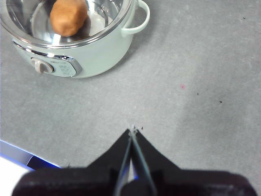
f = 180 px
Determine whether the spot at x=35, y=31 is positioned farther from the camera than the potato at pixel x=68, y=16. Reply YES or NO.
YES
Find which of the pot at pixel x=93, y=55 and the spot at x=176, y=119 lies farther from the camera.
The spot at x=176, y=119
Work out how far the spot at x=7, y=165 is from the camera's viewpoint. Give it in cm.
36.0 centimeters
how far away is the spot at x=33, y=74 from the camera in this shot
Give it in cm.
41.7 centimeters
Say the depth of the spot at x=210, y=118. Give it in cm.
40.5 centimeters
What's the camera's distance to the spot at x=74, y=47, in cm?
29.0 centimeters
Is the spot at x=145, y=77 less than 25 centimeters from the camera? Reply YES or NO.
NO
